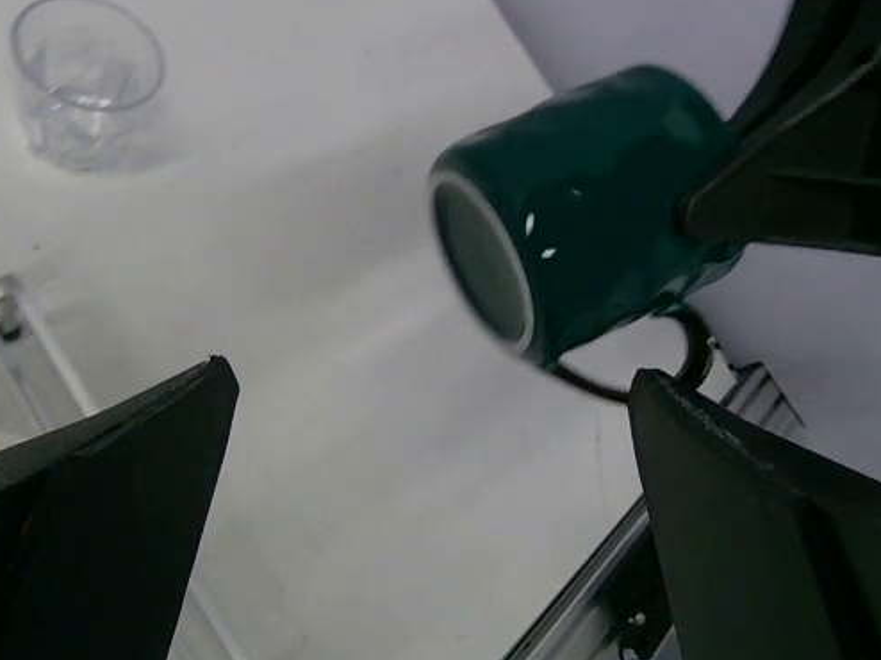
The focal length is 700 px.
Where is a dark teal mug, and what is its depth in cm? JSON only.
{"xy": [564, 247], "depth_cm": 21.6}
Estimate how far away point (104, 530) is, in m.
0.096
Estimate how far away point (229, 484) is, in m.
0.457
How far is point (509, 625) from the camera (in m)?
0.530
